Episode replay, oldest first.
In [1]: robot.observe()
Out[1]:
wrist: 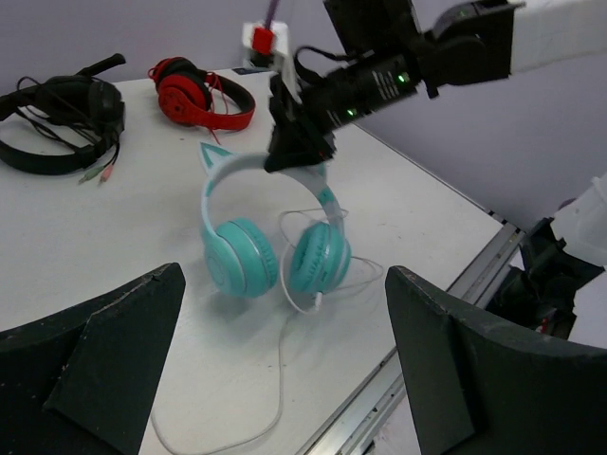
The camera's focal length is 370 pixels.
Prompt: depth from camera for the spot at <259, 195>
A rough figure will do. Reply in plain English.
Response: The image puts the spot at <259, 195> at a depth of 59 centimeters.

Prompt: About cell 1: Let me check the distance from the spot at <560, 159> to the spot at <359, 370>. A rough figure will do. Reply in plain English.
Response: Measured in 3D, the distance from the spot at <560, 159> to the spot at <359, 370> is 56 centimeters.

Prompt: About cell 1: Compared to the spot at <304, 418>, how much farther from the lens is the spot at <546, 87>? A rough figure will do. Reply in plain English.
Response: The spot at <546, 87> is more remote from the camera than the spot at <304, 418> by 27 centimeters.

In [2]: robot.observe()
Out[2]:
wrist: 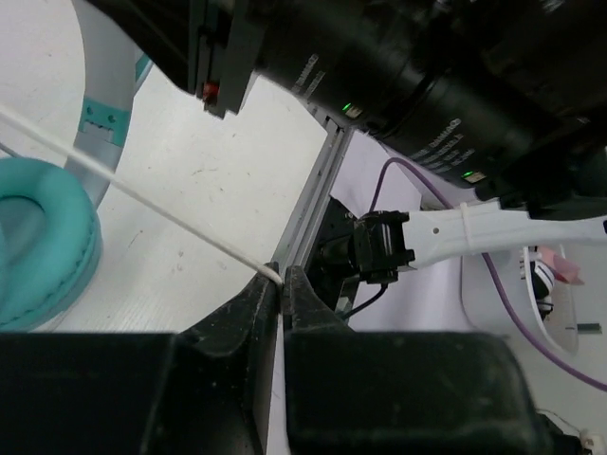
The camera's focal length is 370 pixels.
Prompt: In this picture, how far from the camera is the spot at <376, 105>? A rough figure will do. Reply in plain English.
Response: The camera is separated from the spot at <376, 105> by 14 centimeters.

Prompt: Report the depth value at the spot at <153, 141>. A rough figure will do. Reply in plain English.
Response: Looking through the camera, the spot at <153, 141> is about 42 centimeters away.

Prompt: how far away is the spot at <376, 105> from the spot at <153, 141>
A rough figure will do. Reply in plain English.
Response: The Euclidean distance from the spot at <153, 141> to the spot at <376, 105> measures 34 centimeters.

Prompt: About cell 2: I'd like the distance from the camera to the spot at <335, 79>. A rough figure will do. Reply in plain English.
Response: The spot at <335, 79> has a depth from the camera of 14 centimeters.

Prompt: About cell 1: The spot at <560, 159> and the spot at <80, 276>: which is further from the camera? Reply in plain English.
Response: Comparing the spot at <560, 159> with the spot at <80, 276>, the object at greater depth is the spot at <560, 159>.

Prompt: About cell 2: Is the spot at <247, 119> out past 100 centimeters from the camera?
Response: No

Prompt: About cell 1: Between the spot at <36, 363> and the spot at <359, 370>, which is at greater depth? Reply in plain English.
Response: Of the spot at <36, 363> and the spot at <359, 370>, the more distant from the viewpoint is the spot at <359, 370>.

